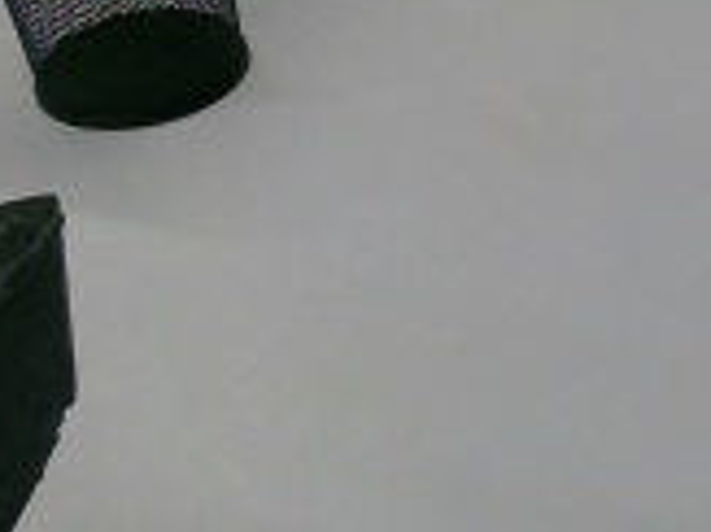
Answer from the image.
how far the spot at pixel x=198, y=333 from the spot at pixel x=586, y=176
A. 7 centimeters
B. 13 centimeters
B
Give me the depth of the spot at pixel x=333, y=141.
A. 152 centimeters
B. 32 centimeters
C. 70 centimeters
B
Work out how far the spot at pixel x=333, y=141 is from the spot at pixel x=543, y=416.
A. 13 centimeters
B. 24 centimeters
A
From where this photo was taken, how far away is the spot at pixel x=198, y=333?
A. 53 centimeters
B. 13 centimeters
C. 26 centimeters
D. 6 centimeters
C
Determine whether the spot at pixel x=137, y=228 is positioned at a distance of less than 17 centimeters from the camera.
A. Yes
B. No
B
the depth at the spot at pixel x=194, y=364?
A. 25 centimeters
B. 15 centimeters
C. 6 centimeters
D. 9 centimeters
A
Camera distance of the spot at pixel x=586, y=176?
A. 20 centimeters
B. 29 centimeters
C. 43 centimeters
B
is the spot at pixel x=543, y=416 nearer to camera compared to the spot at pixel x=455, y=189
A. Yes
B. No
A
